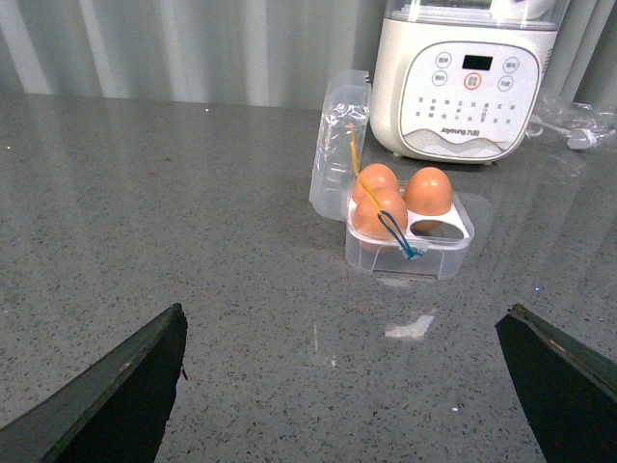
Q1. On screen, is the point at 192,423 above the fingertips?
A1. no

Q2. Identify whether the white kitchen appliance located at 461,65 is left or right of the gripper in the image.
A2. right

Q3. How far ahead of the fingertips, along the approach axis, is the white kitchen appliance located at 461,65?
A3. 392mm

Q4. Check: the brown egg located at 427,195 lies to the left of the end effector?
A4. no

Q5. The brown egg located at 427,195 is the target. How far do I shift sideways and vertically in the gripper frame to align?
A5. right 93mm / down 63mm

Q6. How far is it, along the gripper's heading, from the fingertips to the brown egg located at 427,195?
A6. 223mm

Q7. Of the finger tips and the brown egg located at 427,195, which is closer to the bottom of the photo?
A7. the finger tips

